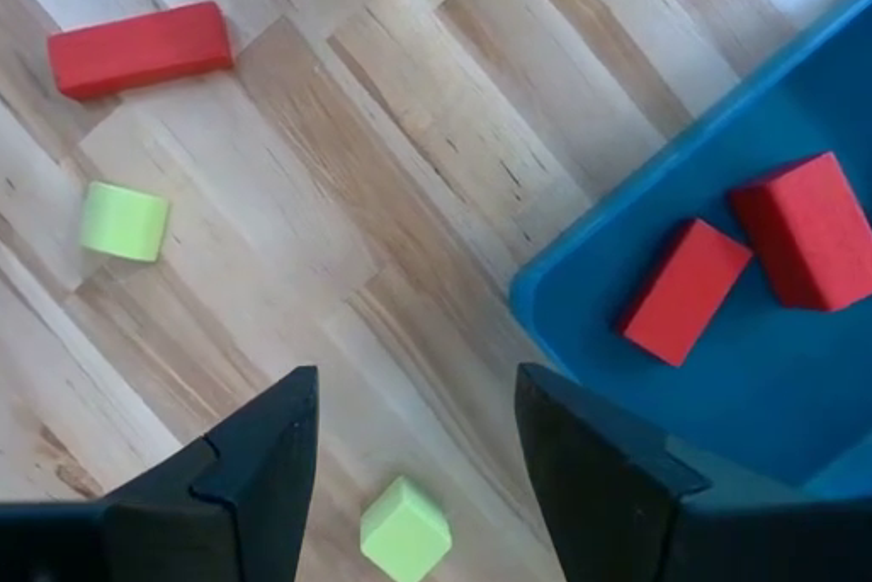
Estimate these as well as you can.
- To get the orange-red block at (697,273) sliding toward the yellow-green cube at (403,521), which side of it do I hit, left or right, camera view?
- Right.
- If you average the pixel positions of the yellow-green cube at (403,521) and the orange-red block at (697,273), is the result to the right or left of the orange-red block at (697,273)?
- Left.
